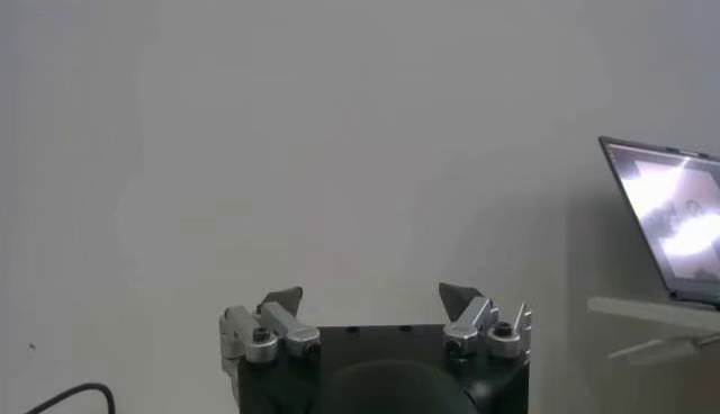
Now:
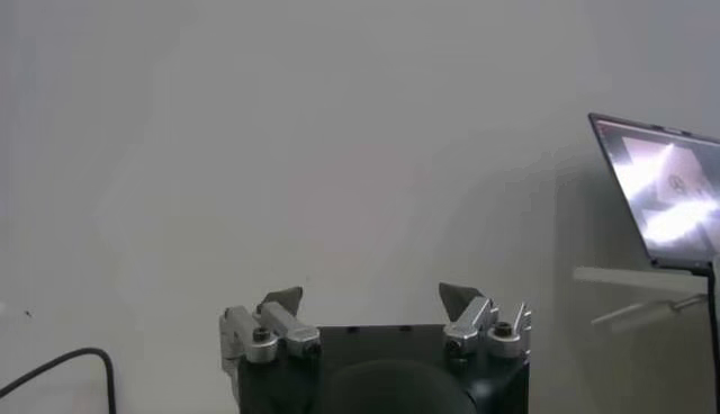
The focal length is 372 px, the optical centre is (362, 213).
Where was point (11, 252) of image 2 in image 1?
[16, 284]
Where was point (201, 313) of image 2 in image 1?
[204, 345]
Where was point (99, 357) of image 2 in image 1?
[101, 392]
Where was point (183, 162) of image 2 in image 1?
[188, 192]
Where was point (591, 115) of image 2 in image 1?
[601, 138]
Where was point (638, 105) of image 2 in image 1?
[650, 125]
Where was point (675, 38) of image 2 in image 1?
[686, 57]
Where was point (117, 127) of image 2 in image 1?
[123, 158]
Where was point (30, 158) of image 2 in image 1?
[38, 189]
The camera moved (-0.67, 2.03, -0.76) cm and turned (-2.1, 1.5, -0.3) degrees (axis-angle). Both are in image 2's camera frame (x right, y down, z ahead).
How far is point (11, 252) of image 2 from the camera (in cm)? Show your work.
Match in image 1: (16, 284)
Lens distortion: small
Corrected for the turn = (16, 284) rotated by (2.1, -1.5, 0.3) degrees = (-1, 270)
Disparity in y = 270 − 252 = 18 px
Pixels from centre = 270 − 213 = 57 px
Depth = (focal length × move down − pixels from centre × move ahead) ÷ disparity = (372 × 2.03 − 57 × (-0.76)) ÷ 18 = (755.16 − (-43.32)) ÷ 18 = 798.48 ÷ 18 = 44.4 cm
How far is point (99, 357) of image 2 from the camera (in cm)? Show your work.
Match in image 1: (101, 392)
Lens distortion: small
Corrected for the turn = (101, 392) rotated by (2.1, -1.5, 0.3) degrees = (90, 377)
Disparity in y = 377 − 357 = 20 px
Pixels from centre = 377 − 213 = 164 px
Depth = (focal length × move down − pixels from centre × move ahead) ÷ disparity = (372 × 2.03 − 164 × (-0.76)) ÷ 20 = (755.16 − (-124.64)) ÷ 20 = 879.8 ÷ 20 = 44.0 cm
